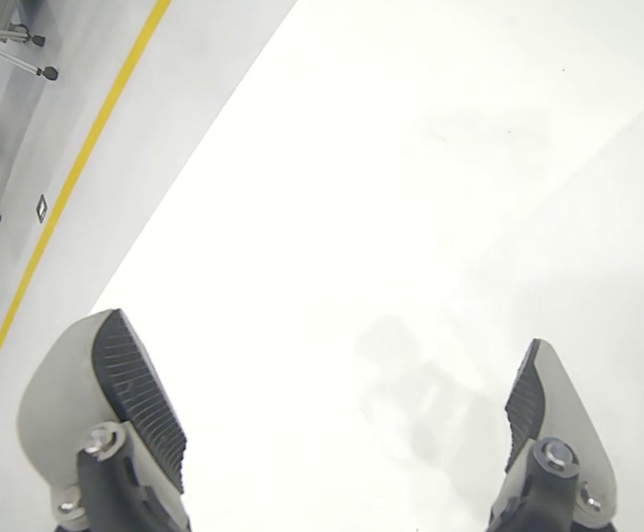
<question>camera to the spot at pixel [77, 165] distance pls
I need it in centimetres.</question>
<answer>195.5 cm</answer>
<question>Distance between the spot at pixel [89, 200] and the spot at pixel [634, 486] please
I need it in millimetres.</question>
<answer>2137 mm</answer>
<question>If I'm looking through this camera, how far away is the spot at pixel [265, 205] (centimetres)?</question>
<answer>26.5 cm</answer>
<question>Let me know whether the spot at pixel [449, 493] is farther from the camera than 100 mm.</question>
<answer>Yes</answer>
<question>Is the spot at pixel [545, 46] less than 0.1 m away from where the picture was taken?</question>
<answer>No</answer>
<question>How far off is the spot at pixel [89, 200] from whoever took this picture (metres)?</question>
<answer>1.867 m</answer>
